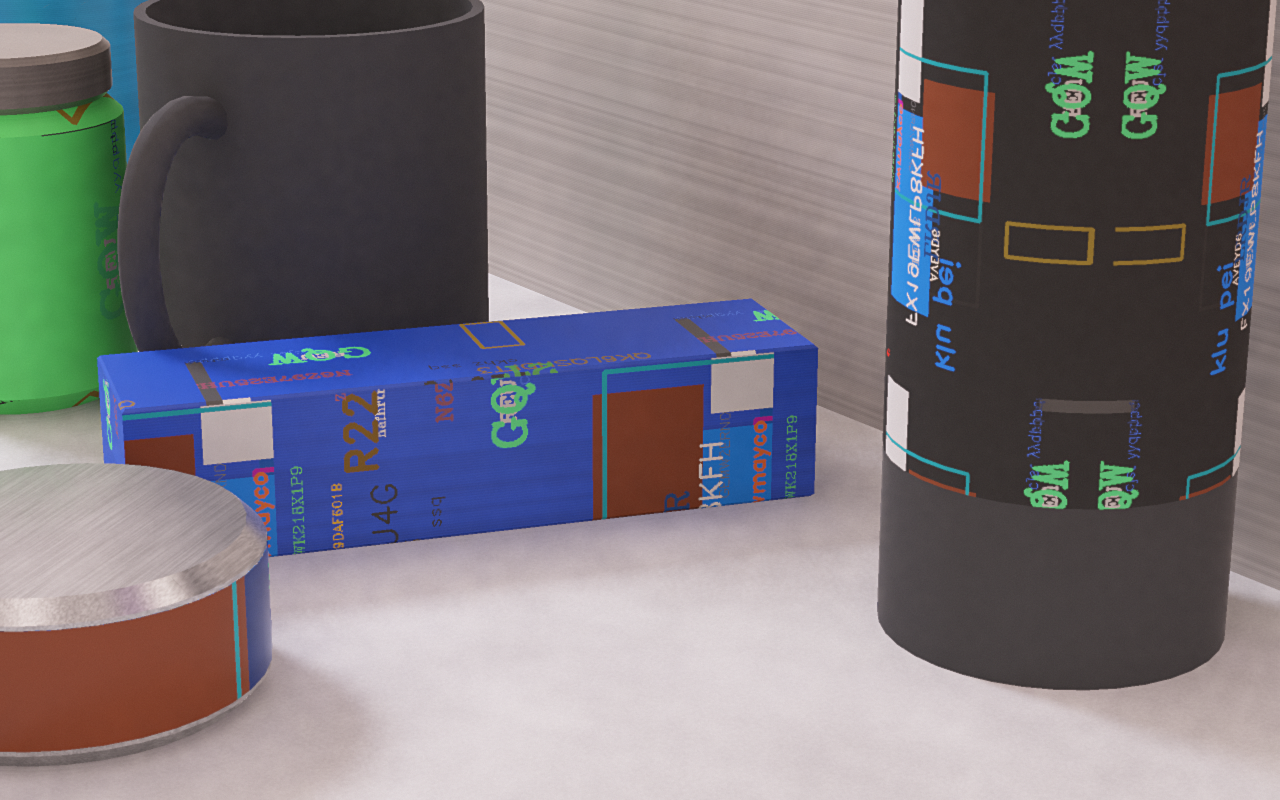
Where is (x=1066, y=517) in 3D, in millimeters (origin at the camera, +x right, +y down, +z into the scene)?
(86, 24, 521)

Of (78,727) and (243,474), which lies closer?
(78,727)

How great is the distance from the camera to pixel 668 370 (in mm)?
619

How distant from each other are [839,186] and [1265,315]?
0.148 m

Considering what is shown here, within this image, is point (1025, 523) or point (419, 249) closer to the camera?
point (1025, 523)

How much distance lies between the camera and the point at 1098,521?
0.521m

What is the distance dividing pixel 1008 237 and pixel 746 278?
225 millimetres

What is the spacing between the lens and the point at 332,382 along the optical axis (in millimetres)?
600

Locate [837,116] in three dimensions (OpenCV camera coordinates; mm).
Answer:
(52, -75, 683)

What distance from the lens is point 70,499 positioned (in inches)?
21.16

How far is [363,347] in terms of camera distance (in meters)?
0.627

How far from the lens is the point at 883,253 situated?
2.224 ft

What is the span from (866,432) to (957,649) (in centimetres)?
15.7

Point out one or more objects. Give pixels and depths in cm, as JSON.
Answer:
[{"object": "box", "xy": [479, 422], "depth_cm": 60.8}]

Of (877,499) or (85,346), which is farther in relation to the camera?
(85,346)

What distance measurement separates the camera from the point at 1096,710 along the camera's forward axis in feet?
1.717

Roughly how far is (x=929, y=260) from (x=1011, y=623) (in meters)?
0.077

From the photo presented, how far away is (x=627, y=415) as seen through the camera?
0.619 m
